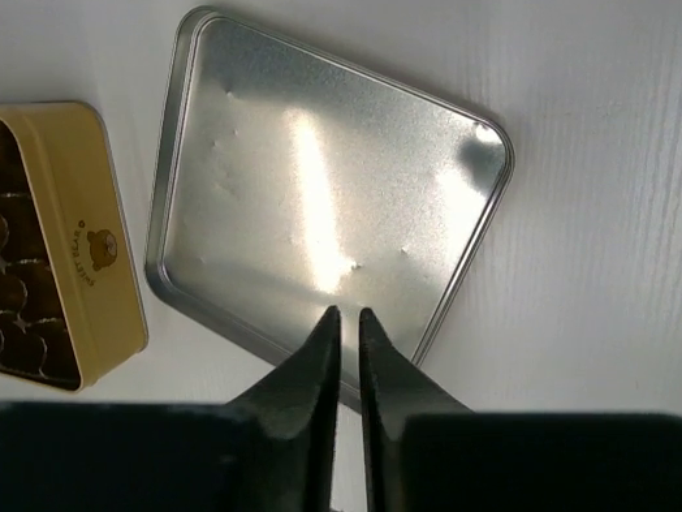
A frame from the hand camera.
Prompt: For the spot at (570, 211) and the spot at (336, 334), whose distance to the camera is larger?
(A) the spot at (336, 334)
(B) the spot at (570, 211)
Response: B

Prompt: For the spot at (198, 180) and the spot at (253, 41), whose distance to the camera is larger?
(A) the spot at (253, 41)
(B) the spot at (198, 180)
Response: B

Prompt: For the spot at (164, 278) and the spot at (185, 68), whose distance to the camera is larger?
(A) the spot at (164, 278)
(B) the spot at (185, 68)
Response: A

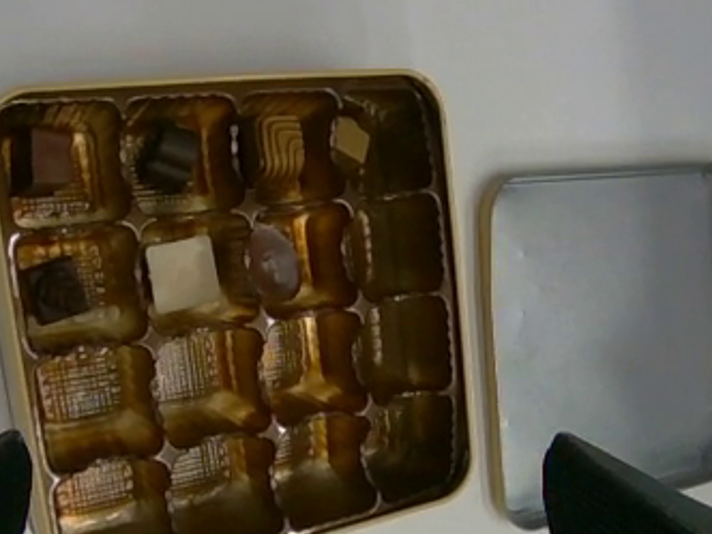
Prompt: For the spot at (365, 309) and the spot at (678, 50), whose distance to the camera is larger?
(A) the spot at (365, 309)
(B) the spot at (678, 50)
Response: B

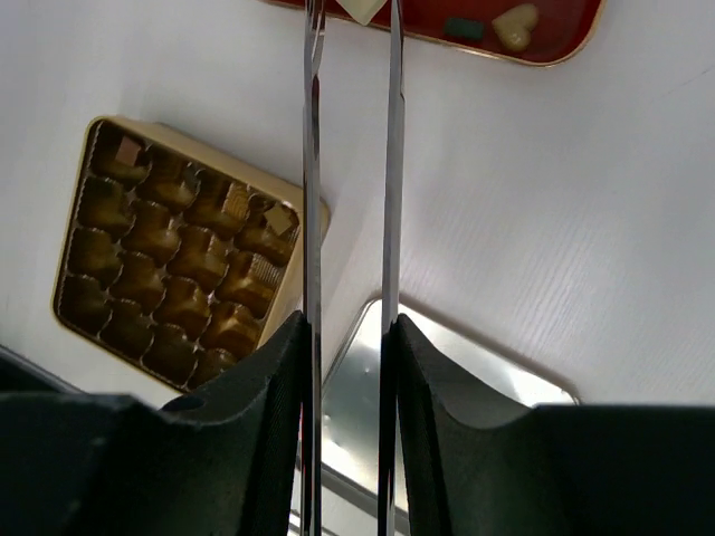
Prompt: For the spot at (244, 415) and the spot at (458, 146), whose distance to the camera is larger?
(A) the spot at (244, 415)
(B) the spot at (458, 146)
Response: B

